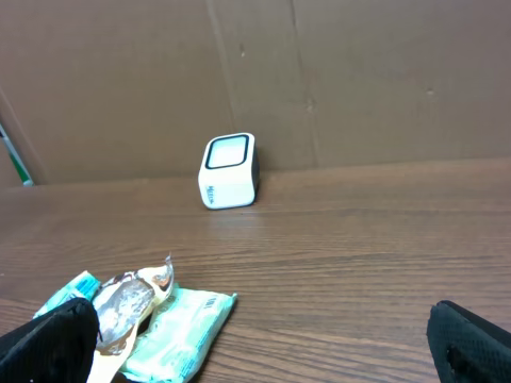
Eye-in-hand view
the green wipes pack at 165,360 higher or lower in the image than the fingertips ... Lower.
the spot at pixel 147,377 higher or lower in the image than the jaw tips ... Lower.
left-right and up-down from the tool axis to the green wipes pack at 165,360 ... 8.2 cm to the left, 17.1 cm down.
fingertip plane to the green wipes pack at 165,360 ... 12.5 cm.
